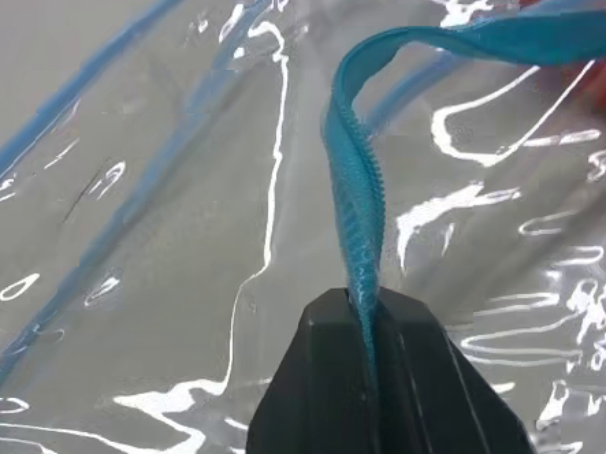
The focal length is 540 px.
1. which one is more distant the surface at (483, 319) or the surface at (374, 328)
In this photo, of the surface at (483, 319) and the surface at (374, 328), the more distant one is the surface at (483, 319).
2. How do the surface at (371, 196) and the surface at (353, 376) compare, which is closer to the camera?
Comparing how far the surface at (371, 196) and the surface at (353, 376) are from the camera, the nearer is the surface at (353, 376).
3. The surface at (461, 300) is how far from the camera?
Seen from the camera, the surface at (461, 300) lies at a depth of 12.7 centimeters.
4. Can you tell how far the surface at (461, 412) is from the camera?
Along the camera's viewing axis, the surface at (461, 412) is 6.2 centimeters out.
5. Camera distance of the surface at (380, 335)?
The camera is separated from the surface at (380, 335) by 7.4 centimeters.
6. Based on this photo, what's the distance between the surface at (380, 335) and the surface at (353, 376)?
Measured point to point, the surface at (380, 335) and the surface at (353, 376) are 1.1 centimeters apart.
